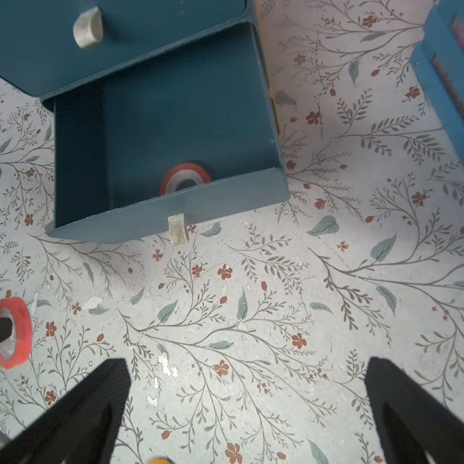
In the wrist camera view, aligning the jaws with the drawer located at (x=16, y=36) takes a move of 6 inches left and 5 inches up.
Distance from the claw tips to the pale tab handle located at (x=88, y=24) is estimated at 8 inches.
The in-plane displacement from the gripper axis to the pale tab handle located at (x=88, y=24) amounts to 4 inches left and 5 inches up.
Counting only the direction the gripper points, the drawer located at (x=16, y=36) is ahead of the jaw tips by 5 inches.
